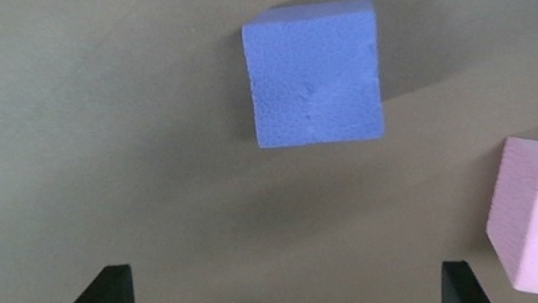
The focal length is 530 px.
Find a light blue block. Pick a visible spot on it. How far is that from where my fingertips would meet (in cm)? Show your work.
Where the fingertips would meet: pixel (289, 269), depth ≈ 16.4 cm
Light blue block: pixel (310, 53), depth ≈ 22.9 cm
Ahead = object depth - fingertip depth = 22.9 - 16.4 = 6.5 cm
Right of the fingertips ≈ 0.5 cm
Down from the fingertips ≈ -7.1 cm
Distance = √(ahead² + right² + down²) = √(6.5² + 0.5² + (-7.1)²) = 9.6 cm
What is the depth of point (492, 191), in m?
0.31
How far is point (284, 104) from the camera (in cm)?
23.5
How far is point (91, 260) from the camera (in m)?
0.33
